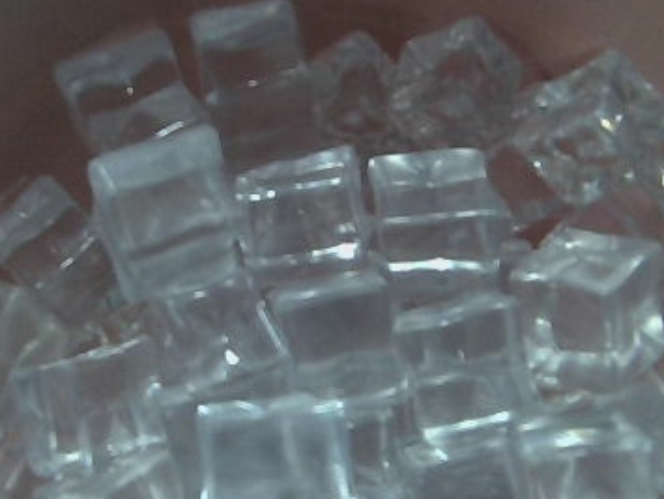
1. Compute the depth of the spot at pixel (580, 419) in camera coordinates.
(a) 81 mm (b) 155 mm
b
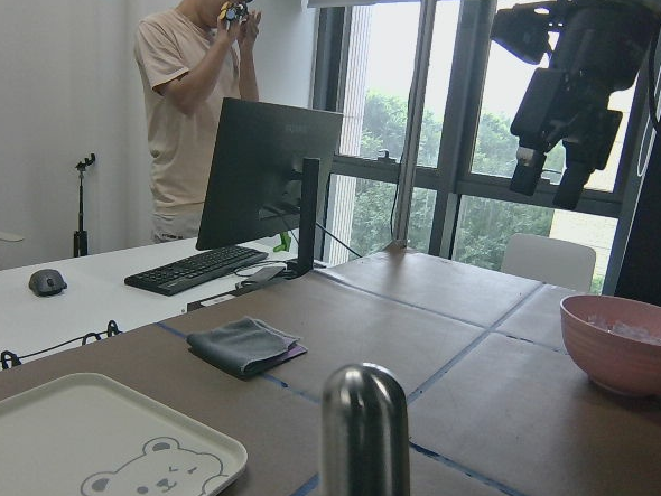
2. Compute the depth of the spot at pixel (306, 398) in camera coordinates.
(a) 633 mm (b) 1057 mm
a
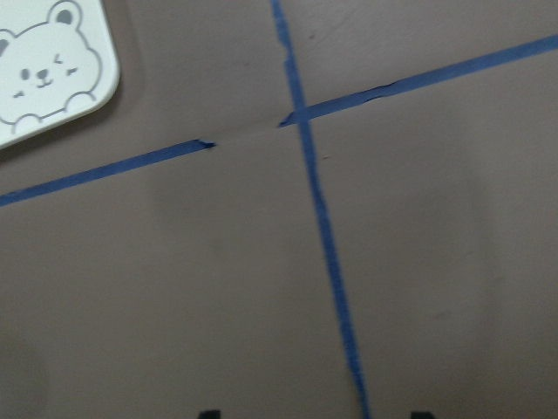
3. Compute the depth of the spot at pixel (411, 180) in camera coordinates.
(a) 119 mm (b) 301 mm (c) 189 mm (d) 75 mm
b
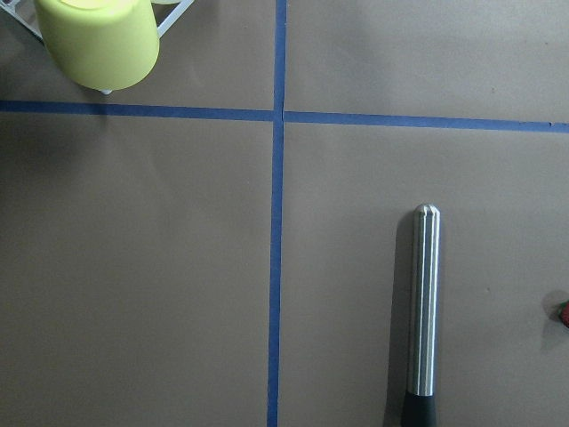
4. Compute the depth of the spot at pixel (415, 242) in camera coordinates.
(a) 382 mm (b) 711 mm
a
